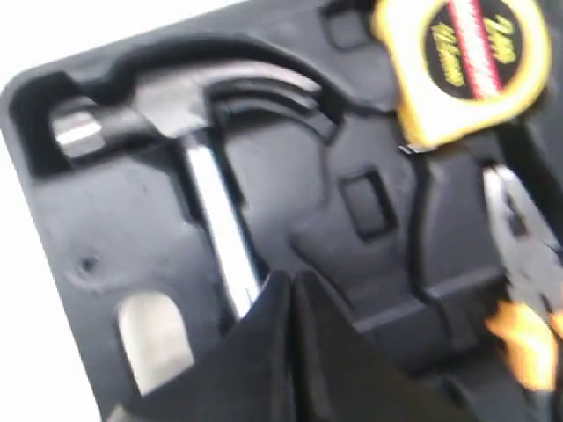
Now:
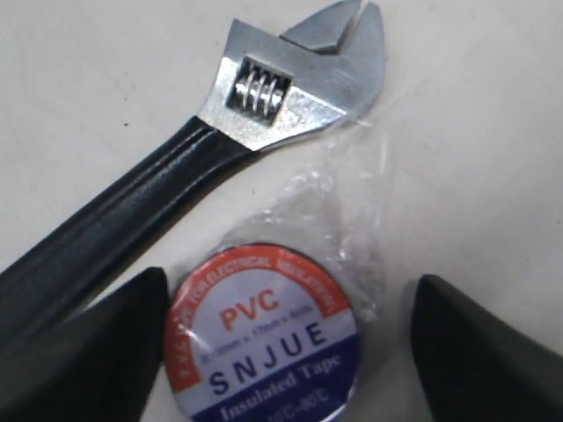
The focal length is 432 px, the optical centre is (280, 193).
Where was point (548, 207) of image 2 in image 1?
out of view
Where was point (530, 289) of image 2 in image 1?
out of view
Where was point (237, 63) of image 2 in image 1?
out of view
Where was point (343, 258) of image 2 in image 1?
out of view
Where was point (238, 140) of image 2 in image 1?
out of view
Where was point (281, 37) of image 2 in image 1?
out of view
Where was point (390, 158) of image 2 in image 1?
out of view
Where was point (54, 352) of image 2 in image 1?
on the gripper
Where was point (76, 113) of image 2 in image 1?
out of view
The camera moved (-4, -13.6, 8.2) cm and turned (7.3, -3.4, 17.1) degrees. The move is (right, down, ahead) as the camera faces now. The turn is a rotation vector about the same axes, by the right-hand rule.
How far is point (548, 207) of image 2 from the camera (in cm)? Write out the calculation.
Same point in image 1: out of view, so can't triangulate
Depth by eye ≈ 12.8 cm
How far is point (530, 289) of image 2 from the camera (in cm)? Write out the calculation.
Same point in image 1: out of view, so can't triangulate
Depth by eye ≈ 12.4 cm
